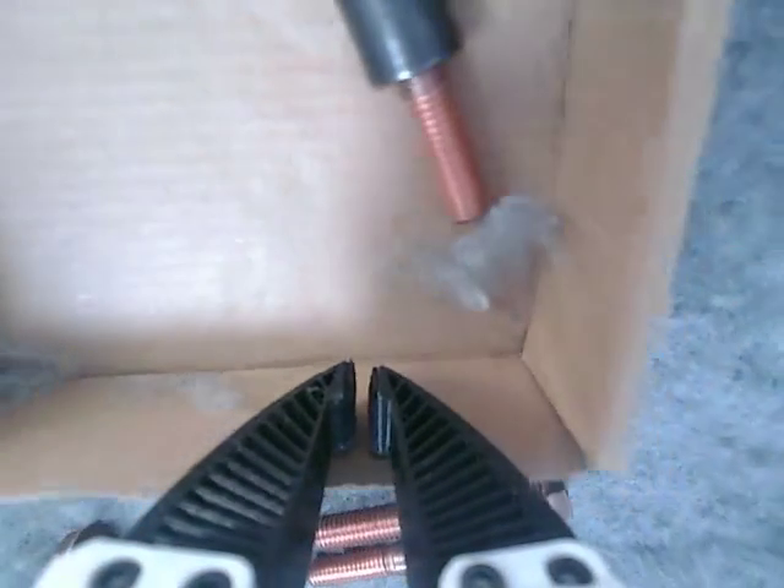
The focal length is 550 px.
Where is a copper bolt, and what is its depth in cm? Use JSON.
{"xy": [436, 110], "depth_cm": 11.2}
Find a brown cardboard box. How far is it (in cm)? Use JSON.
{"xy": [218, 205], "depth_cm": 12.8}
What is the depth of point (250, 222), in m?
0.129
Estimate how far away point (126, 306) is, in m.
0.141
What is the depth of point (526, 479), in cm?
9.3
